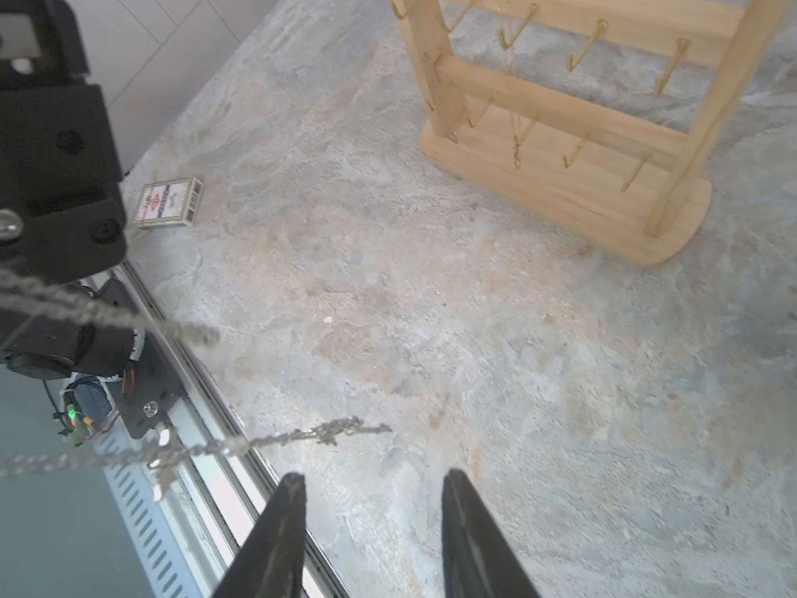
The lateral offset of the wooden jewelry display stand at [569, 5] from the gripper fingertips is 10.8 cm right.
The wooden jewelry display stand lies at roughly 23.4 cm from the camera.
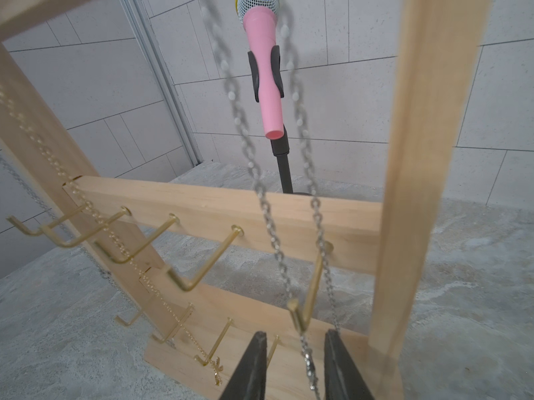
The lateral offset of the glossy pink microphone at [266, 69] from the gripper fingertips is 3.3 cm left.
The glossy pink microphone at [266, 69] lies at roughly 24.7 cm from the camera.
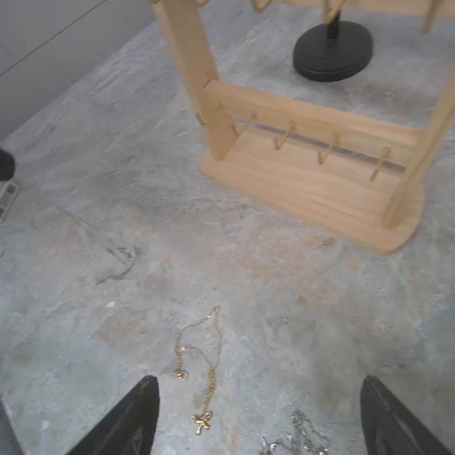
The lateral offset of the black round-footed stand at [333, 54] from the gripper fingertips is 10.8 cm right.
The black round-footed stand lies at roughly 37.4 cm from the camera.
